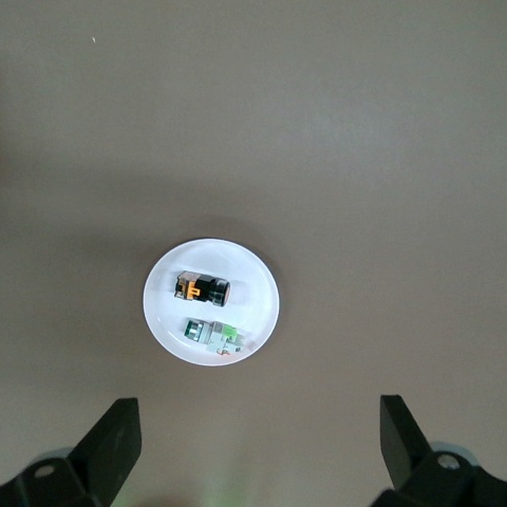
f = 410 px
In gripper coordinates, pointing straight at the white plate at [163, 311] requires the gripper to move down.
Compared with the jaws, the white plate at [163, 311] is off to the left.
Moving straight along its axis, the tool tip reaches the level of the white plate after 39.6 cm.
